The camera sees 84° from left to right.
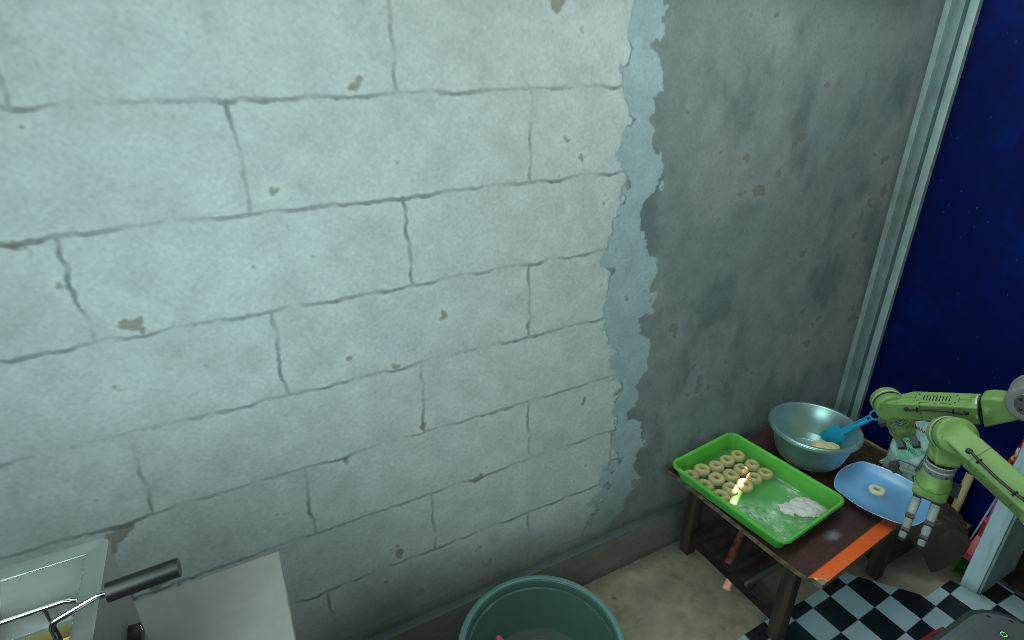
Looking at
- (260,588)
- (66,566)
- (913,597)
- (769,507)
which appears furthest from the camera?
(913,597)

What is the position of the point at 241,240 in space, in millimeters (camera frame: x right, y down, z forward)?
(-512, -151, 1073)

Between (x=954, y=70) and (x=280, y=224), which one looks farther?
(x=954, y=70)

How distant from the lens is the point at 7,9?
0.81 m

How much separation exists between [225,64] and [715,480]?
1.77m

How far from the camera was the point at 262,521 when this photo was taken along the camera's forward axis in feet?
4.32

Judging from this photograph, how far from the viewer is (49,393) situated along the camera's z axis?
1.02m

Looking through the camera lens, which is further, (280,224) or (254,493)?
(254,493)

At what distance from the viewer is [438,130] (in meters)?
1.17

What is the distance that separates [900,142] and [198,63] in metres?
2.09

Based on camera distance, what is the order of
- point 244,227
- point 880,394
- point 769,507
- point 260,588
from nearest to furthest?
point 260,588
point 244,227
point 880,394
point 769,507

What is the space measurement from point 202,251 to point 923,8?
2.11 m

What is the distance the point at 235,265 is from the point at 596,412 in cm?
107.4

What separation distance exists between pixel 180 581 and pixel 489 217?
1.08 metres

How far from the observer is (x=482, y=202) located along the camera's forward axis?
1.28 metres

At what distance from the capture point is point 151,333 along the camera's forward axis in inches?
41.73

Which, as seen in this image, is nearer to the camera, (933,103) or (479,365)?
(479,365)

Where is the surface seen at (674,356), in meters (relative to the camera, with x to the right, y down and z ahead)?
(0.511, 0.115, 1.783)

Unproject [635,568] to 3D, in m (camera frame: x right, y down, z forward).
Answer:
(0.442, 0.889, 2.026)

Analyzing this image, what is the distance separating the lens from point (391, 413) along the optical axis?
4.501ft

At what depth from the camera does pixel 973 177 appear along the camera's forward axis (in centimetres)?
184.4

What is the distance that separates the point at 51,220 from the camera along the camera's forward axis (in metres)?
0.93

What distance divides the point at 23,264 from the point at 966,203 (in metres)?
2.51
